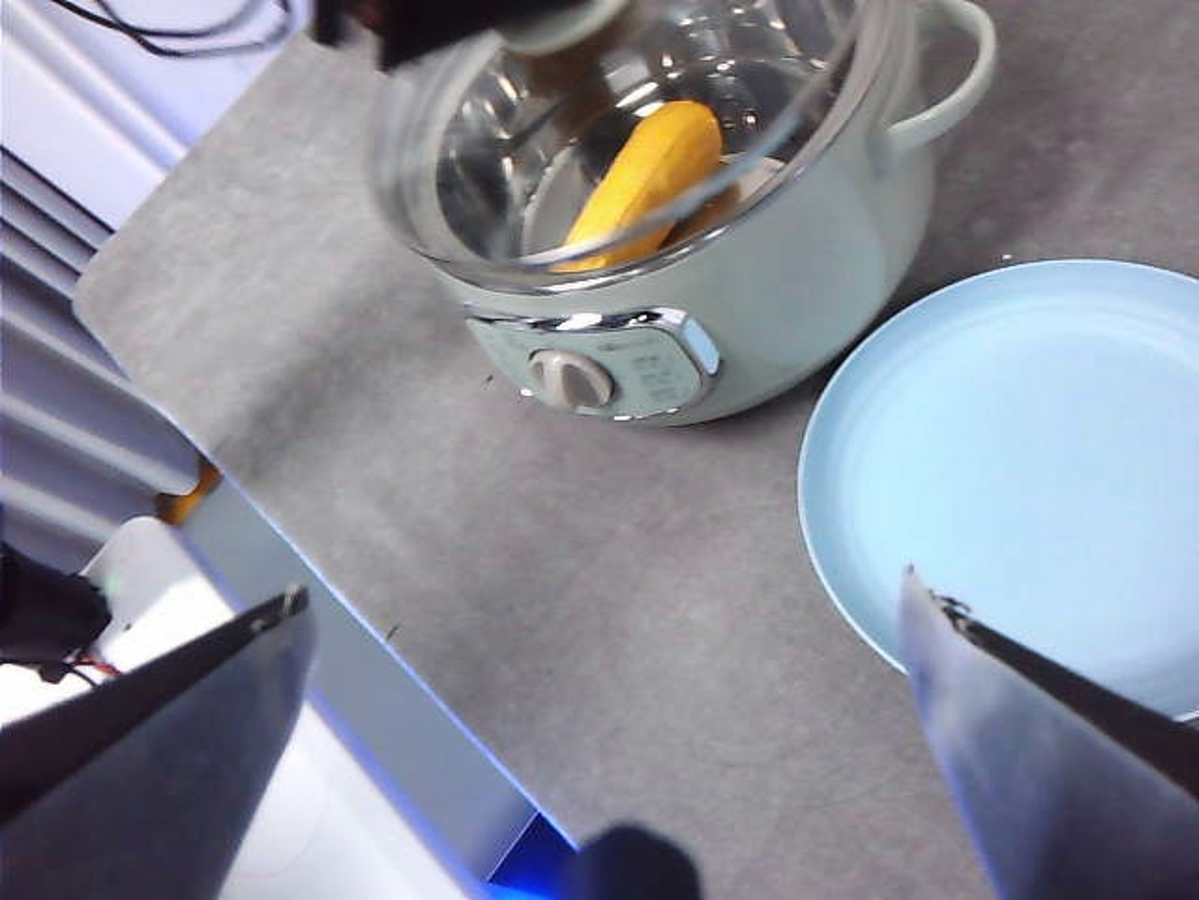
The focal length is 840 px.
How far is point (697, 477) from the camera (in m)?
0.430
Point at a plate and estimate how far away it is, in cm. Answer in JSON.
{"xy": [1023, 469], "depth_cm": 36.0}
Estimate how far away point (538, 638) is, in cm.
42.6
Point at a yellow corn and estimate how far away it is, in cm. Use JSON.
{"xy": [639, 180], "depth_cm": 41.0}
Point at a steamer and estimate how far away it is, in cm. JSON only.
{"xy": [789, 284], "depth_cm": 34.5}
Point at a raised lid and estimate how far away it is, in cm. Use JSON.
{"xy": [469, 167], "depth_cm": 43.1}
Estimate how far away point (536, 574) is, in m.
0.443
